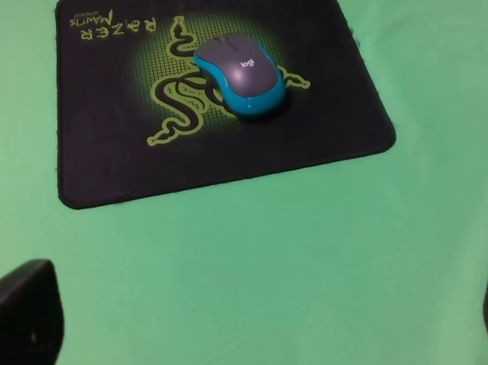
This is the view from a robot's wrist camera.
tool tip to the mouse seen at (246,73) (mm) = 311
